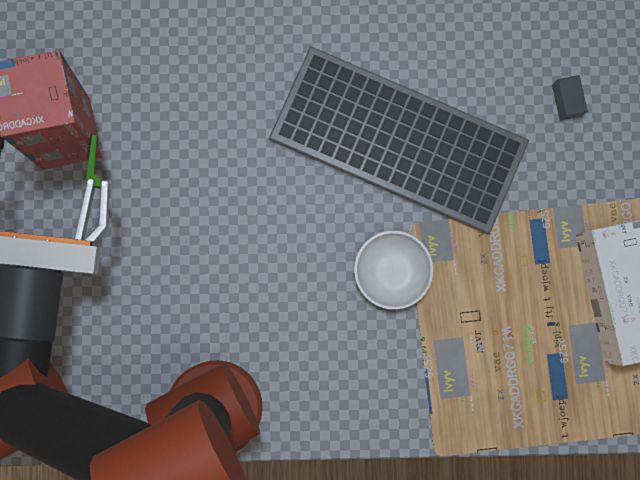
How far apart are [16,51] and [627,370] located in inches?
34.29

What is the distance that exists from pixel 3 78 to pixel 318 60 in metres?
0.400

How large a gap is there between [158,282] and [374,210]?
0.939 ft

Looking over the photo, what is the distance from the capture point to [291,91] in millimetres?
1080

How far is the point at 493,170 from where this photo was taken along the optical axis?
42.23 inches

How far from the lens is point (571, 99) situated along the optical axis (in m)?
1.068

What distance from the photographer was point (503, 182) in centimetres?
107.1

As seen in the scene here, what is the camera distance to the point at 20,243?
899mm

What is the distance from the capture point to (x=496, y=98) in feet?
3.602

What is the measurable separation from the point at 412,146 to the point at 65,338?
49.4 cm

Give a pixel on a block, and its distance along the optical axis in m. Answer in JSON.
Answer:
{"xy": [569, 97], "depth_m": 1.069}

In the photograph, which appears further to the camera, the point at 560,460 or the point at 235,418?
the point at 560,460

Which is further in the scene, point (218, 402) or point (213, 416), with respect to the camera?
point (218, 402)

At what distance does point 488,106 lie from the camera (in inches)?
43.19

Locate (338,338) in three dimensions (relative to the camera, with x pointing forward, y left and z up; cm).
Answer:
(107.1, -2.3, -12.3)

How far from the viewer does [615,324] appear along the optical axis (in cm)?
100.5

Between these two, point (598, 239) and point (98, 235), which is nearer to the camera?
point (98, 235)

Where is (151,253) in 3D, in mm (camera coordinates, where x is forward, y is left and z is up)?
(1079, 212, -17)

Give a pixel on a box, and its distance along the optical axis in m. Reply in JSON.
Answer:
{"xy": [45, 110], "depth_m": 0.834}
